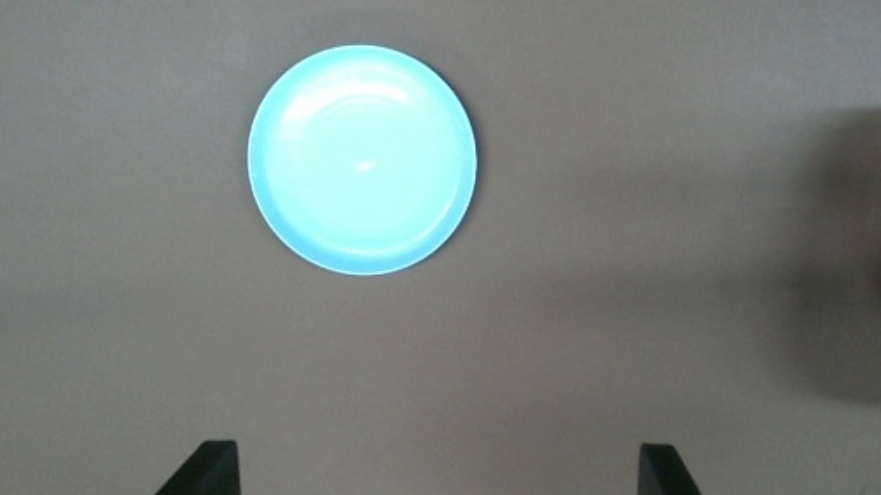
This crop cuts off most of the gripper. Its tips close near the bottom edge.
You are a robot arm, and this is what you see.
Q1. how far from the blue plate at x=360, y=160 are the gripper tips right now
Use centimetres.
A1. 42.0 cm

